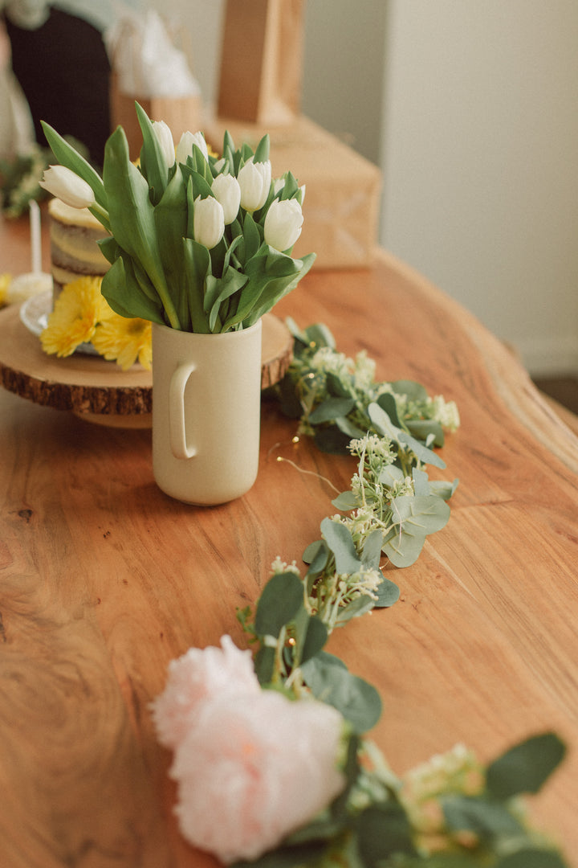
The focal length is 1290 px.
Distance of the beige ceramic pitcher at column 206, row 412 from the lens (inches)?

Roughly 50 inches.

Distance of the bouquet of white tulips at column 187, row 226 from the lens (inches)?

Roughly 47 inches.

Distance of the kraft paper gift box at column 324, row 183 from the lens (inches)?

Roughly 77 inches.

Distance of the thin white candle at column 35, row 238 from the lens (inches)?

Roughly 68 inches.

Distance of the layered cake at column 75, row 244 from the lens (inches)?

Roughly 56 inches.

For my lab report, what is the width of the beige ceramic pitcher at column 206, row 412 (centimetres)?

Roughly 11 centimetres.

